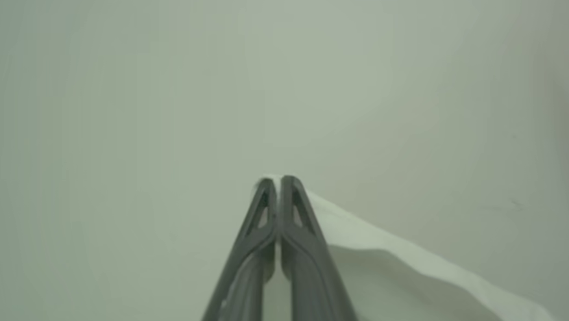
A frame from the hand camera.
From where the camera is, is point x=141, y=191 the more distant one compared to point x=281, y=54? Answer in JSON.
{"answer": false}
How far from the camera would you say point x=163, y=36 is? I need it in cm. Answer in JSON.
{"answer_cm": 43.8}
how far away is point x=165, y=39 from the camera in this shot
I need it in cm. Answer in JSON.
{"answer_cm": 43.7}
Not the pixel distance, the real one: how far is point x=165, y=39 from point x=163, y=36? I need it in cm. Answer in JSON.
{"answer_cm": 0.6}
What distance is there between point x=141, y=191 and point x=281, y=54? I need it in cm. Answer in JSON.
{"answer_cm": 29.5}
